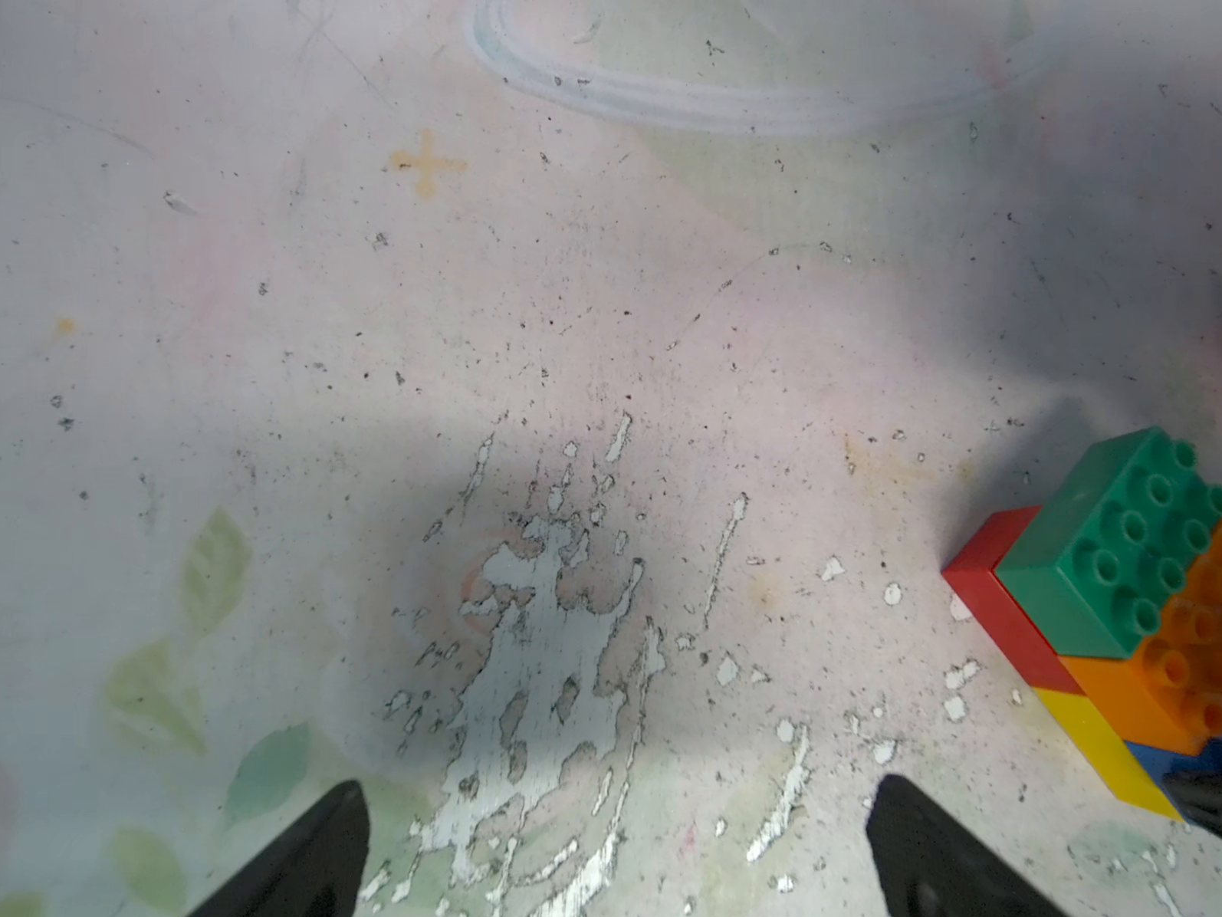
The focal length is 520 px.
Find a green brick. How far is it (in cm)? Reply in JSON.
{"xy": [1098, 560], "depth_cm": 14.1}
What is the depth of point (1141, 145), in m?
0.223
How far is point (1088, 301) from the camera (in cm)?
20.6
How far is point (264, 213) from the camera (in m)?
0.160
